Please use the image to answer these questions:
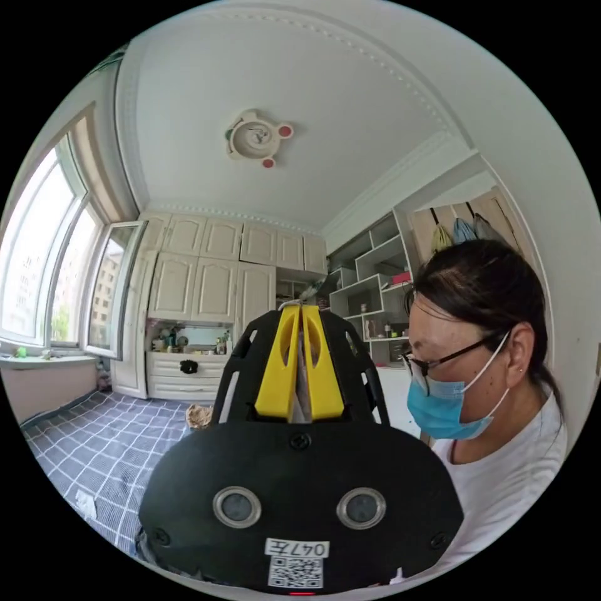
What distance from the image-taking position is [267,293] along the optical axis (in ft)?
10.80

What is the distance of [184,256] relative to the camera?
2629 millimetres

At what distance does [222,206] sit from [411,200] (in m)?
3.43

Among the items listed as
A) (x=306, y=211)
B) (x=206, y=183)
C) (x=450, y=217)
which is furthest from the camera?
(x=306, y=211)

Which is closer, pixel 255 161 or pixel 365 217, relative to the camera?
pixel 255 161

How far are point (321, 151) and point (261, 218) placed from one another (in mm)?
1878

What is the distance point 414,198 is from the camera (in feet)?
7.17

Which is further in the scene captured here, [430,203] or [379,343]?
[379,343]

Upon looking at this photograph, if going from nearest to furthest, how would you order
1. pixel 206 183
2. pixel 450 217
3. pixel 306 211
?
pixel 450 217
pixel 206 183
pixel 306 211

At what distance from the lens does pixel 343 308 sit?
395.3cm

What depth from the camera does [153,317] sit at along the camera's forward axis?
2.30 metres

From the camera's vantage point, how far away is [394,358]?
277.6 centimetres

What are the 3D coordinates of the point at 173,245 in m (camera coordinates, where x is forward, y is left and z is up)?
(2.540, 2.294, 1.069)

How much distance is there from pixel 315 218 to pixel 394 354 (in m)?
3.19

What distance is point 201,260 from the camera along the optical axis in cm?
277.1

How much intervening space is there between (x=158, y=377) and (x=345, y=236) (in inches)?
179.67

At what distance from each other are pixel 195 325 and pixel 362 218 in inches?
149.21

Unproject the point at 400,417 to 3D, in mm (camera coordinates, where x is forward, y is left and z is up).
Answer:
(2356, -1665, -1889)

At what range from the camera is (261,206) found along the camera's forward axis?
10.175 feet

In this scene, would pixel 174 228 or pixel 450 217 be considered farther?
pixel 174 228

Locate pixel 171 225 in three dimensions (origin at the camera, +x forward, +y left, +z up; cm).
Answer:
(253.3, 244.2, 150.1)

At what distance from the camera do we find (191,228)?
2716 mm

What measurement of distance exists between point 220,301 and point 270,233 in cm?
174.0
